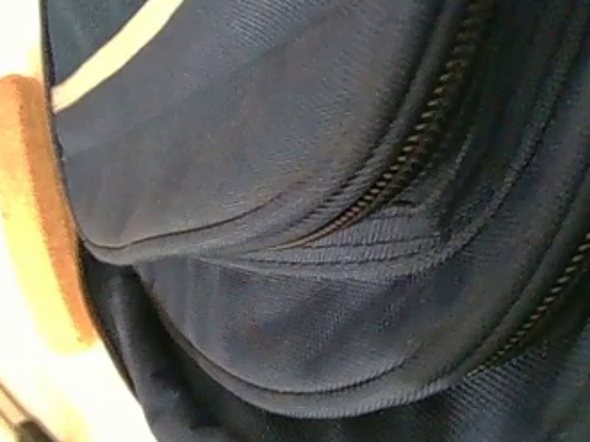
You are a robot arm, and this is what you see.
> Which is farther out, the spot at <45, 417> or the spot at <6, 173>?
A) the spot at <45, 417>
B) the spot at <6, 173>
A)
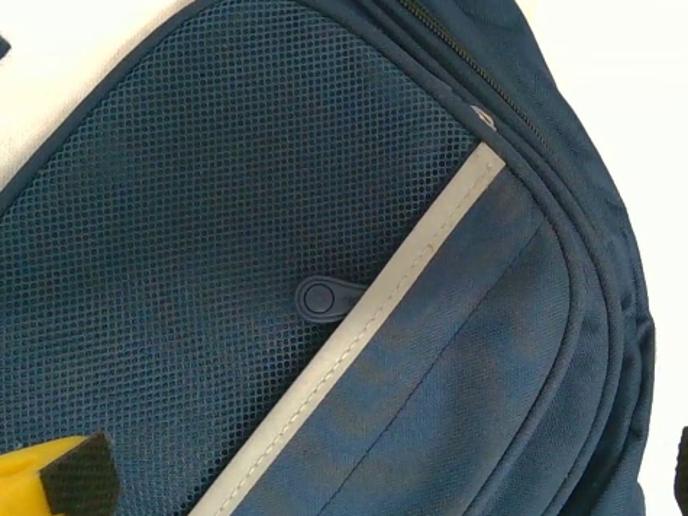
> Which is farther out, the spot at <578, 221> or the spot at <61, 442>?
A) the spot at <61, 442>
B) the spot at <578, 221>
B)
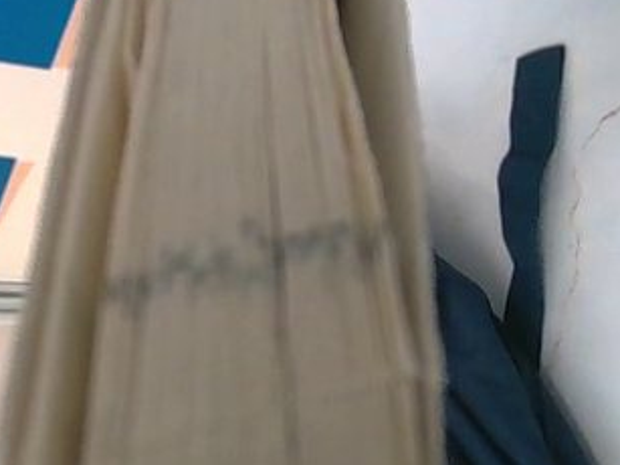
> Which is farther out, the spot at <530, 195> or the spot at <423, 73>?
A) the spot at <530, 195>
B) the spot at <423, 73>
B)
